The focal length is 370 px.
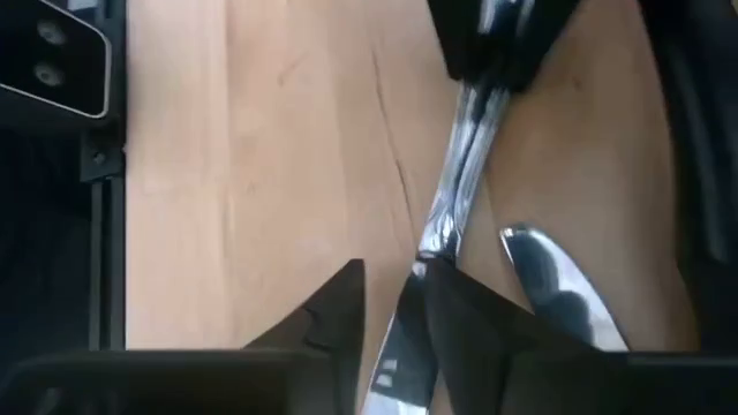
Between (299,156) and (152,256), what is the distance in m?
0.073

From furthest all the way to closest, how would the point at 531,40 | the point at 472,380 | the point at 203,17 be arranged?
the point at 203,17 > the point at 531,40 > the point at 472,380

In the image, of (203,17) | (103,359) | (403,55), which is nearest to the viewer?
(103,359)

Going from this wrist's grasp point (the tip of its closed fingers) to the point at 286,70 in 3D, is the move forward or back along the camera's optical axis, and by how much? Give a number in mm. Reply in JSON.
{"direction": "forward", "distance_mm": 28}

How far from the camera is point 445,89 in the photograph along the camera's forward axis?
119 millimetres

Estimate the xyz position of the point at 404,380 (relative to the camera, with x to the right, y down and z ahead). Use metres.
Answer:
(0.011, 0.052, 0.112)

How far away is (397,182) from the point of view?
12.0 cm

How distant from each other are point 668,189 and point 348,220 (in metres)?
0.091

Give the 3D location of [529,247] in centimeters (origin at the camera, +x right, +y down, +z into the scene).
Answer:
(4.9, 1.2, 11.1)

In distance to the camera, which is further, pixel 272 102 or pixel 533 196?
pixel 272 102

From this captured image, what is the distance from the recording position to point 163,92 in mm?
155

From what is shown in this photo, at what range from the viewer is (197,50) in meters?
0.152

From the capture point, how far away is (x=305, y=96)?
5.25 inches

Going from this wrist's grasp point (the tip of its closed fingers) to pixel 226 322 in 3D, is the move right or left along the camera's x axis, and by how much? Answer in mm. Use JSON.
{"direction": "left", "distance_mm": 60}

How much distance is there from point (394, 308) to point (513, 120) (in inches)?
2.75

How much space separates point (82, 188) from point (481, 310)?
17.5 centimetres

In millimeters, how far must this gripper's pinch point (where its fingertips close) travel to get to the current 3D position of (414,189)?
27

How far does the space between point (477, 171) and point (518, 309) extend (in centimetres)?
5.8

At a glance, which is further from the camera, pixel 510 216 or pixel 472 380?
pixel 510 216

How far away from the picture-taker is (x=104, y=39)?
0.164 meters

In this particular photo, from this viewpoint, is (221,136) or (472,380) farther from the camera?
(221,136)

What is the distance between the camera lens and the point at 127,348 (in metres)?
0.148

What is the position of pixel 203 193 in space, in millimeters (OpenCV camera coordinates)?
(-62, -6, 141)

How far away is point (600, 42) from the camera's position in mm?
110

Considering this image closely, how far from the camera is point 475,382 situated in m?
0.071

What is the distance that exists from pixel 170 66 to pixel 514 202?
0.483 feet

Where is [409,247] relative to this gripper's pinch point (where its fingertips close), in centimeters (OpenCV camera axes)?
(0.3, -0.6, 0.8)
